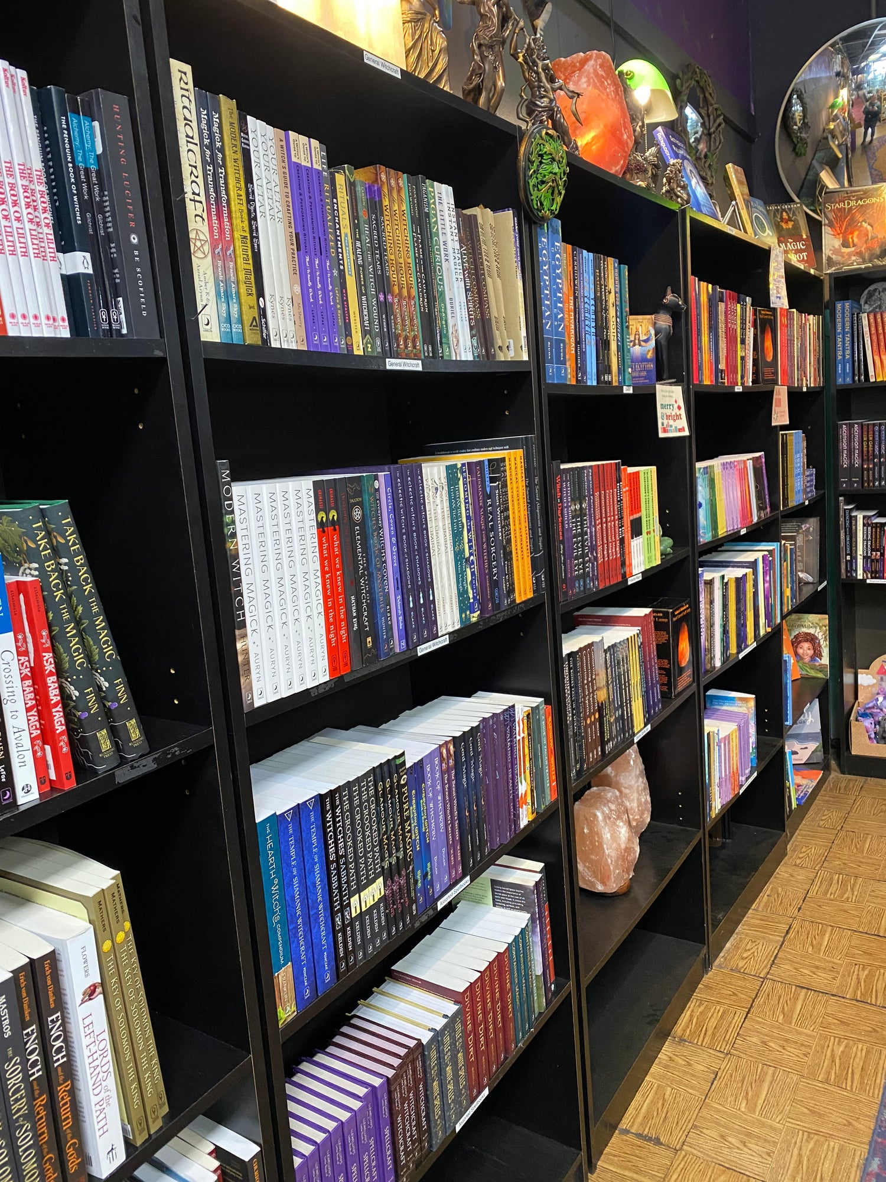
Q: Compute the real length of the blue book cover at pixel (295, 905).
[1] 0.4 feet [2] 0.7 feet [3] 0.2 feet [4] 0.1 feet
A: 2
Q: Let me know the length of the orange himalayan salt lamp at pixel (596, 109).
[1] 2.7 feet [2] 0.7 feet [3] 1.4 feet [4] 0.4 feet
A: 2
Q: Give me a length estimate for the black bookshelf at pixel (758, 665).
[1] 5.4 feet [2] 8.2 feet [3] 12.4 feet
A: 1
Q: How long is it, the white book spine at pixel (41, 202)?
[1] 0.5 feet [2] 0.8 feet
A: 2
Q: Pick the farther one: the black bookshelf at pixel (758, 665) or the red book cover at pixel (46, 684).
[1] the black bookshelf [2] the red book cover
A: 1
